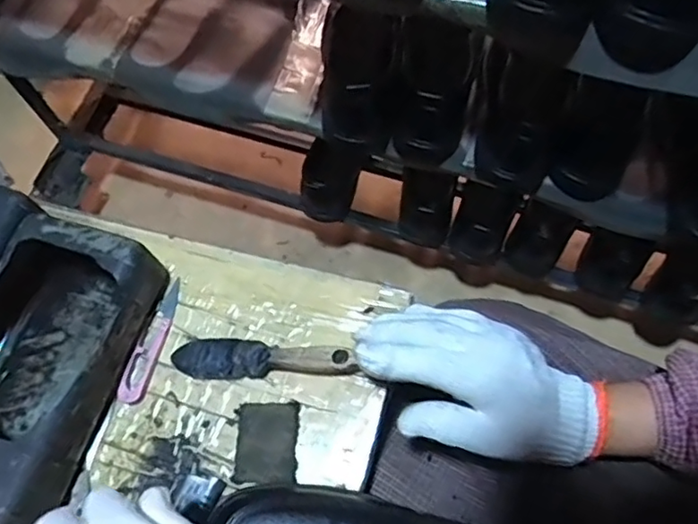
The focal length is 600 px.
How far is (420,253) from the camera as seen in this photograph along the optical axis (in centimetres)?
100.8

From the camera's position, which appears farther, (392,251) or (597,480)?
(392,251)

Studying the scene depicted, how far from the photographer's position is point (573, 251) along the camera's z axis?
3.387 feet

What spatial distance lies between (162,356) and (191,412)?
50mm

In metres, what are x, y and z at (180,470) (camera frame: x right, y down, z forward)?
(-0.121, 0.150, 0.432)

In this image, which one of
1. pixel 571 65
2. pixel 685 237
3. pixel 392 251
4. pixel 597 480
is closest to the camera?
pixel 597 480

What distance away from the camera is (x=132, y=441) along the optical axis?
0.444m

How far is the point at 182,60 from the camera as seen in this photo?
0.759 metres

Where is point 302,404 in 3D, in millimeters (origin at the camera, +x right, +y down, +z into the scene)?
(-34, 105, 445)

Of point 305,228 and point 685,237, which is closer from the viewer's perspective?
point 685,237

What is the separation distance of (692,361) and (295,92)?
52.9cm

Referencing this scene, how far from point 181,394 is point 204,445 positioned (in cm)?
4.3

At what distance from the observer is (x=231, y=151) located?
1146 mm

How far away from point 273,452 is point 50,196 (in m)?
0.779

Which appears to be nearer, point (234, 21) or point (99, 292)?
point (99, 292)

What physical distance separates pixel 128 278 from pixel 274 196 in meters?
0.522

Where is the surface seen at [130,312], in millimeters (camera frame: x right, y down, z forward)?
(-161, 37, 444)

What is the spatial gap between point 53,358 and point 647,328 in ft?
2.783

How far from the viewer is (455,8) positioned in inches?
19.27

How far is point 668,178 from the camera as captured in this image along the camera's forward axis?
58.4cm

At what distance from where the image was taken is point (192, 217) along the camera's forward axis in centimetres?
109.0

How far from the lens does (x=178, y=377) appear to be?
459 millimetres

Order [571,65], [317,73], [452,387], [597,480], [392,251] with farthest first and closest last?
[392,251] > [317,73] > [571,65] > [597,480] > [452,387]
